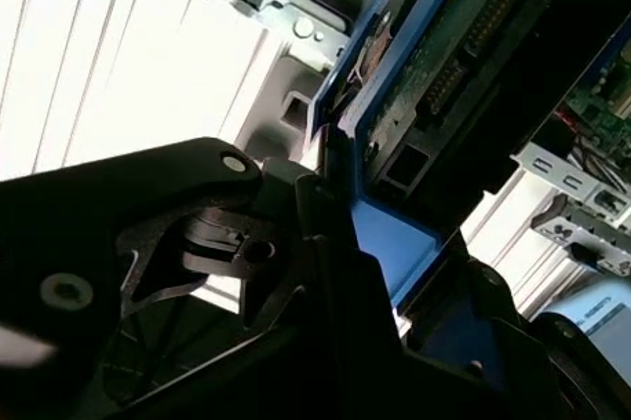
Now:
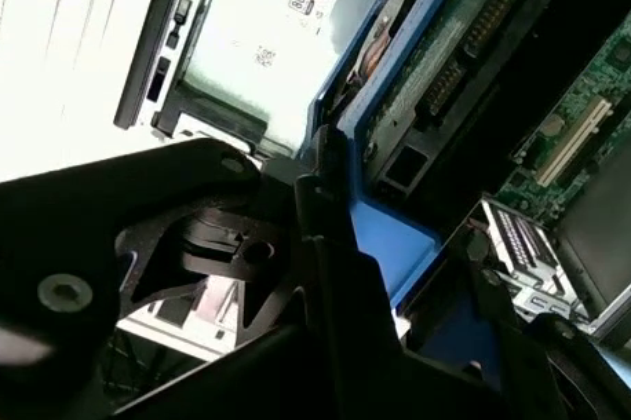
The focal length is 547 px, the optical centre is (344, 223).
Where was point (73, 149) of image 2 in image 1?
[113, 71]
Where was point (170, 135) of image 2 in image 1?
[256, 8]
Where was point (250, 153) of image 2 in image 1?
[344, 31]
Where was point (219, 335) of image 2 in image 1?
hidden
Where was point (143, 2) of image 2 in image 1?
out of view
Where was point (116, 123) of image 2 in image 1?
out of view
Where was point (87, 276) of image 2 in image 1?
on the gripper
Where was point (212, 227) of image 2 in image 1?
moved
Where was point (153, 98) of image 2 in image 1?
out of view
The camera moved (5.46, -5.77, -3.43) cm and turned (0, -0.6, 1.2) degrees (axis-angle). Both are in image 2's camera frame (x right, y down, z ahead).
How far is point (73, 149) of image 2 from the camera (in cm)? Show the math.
Same point in image 1: (113, 71)
Lens distortion: small
Without the rotation = (113, 71) rotated by (0, 0.6, -1.2) degrees = (117, 76)
Disparity in y = 76 - 149 = -73 px
Pixels from centre = 76 - 223 = -147 px
Depth = (focal length * move down - pixels from centre * move ahead) / disparity = (547 * (-5.77) - (-147) * (-3.43)) / (-73) = (-3156.19 - 504.21) / (-73) = -3660.4 / (-73) = 50.1 cm
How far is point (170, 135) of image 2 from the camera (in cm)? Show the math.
Same point in image 1: (256, 8)
Lens distortion: small
Without the rotation = (256, 8) rotated by (0, 0.6, -1.2) degrees = (257, 10)
Disparity in y = 10 - 135 = -125 px
Pixels from centre = 10 - 223 = -213 px
Depth = (focal length * move down - pixels from centre * move ahead) / disparity = (547 * (-5.77) - (-213) * (-3.43)) / (-125) = (-3156.19 - 730.59) / (-125) = -3886.78 / (-125) = 31.1 cm
